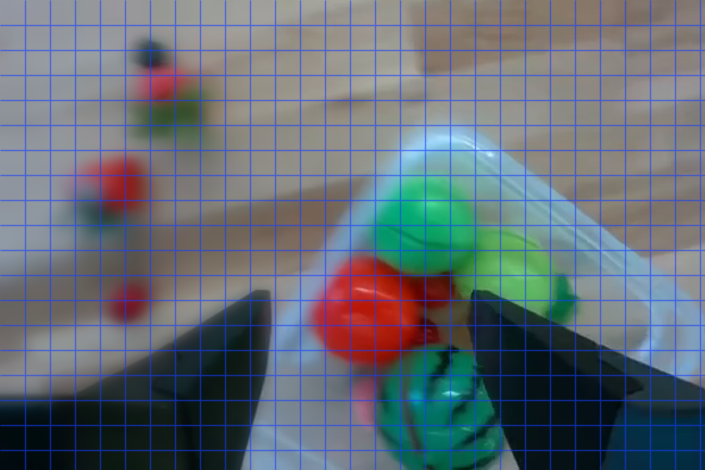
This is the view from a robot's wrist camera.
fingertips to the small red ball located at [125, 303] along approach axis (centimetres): 10
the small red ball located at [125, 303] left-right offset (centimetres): left: 12
